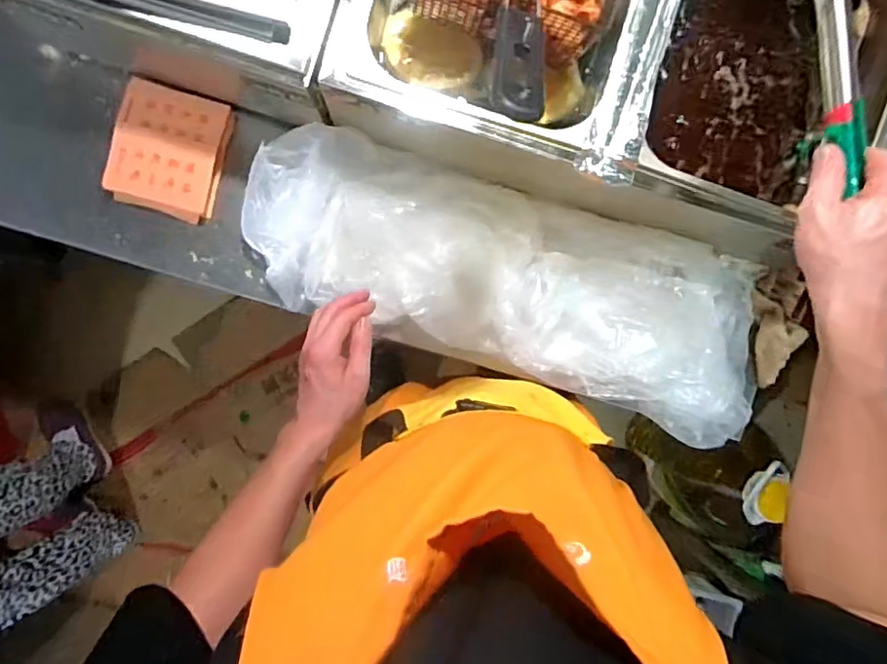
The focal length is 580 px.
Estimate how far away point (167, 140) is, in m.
0.707
